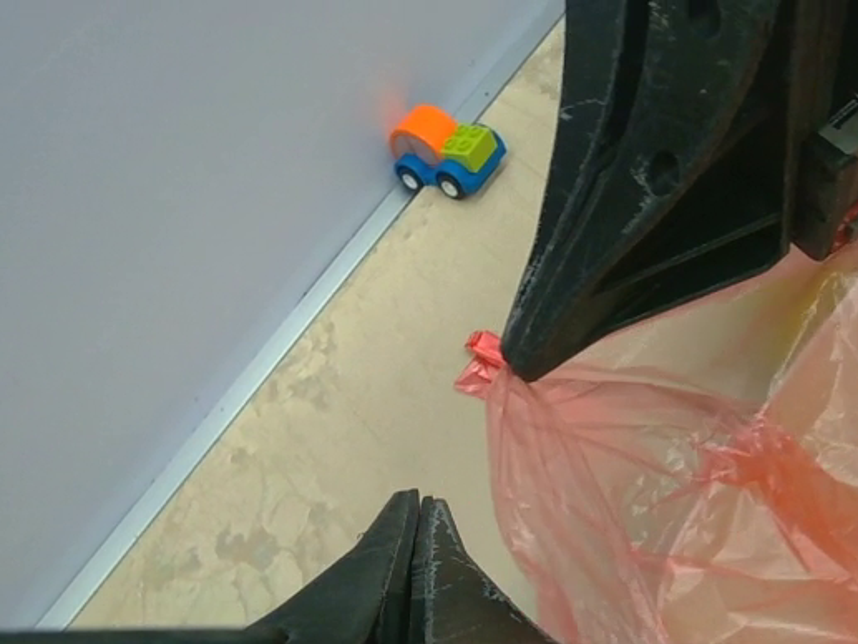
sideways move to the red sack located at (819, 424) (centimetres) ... right by 10.4
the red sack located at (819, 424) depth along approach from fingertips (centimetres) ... 2.8
